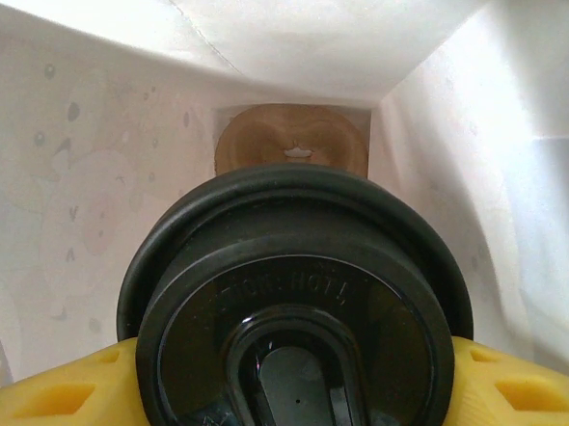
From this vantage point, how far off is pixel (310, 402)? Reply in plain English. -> Along the camera's viewing axis, pixel (310, 402) is 7.9 centimeters out.
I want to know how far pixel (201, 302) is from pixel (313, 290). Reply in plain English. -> The Euclidean distance from pixel (201, 302) to pixel (313, 290) measures 2.3 centimeters.
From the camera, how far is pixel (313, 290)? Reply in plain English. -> The distance from the camera to pixel (313, 290) is 7.6 centimeters.
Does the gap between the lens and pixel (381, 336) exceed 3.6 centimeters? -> yes
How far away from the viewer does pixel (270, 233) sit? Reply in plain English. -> From where the picture was taken, pixel (270, 233) is about 7.3 centimeters away.
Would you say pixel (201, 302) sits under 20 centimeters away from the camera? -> yes
